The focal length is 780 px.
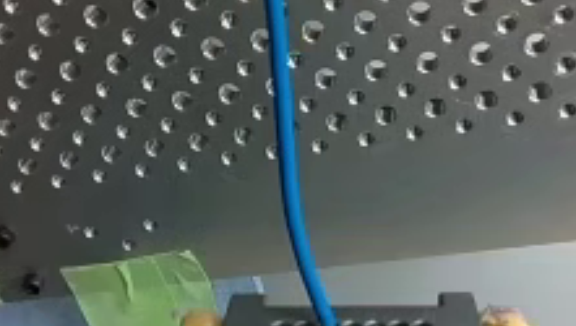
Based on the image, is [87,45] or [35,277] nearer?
[87,45]

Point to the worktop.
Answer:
(574, 48)

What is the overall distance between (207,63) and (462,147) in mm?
107

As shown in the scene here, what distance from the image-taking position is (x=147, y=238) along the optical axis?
0.368 meters

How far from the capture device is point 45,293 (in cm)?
39.7

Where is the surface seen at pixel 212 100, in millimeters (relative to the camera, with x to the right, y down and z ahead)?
(-30, -25, 319)

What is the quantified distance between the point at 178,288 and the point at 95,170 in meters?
0.073

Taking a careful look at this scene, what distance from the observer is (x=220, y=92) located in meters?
0.317

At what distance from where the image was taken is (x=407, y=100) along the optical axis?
1.008 ft

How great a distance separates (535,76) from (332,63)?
7.7cm

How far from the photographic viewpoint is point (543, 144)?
310 millimetres

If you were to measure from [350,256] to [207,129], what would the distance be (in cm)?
8.9

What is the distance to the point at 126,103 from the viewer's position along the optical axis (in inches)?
12.85

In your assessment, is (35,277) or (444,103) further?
(35,277)

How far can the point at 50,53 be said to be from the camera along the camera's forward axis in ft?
1.045

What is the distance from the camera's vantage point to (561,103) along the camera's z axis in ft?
0.980

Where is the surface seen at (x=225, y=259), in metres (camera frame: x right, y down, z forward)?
(-0.029, 0.045, 0.370)
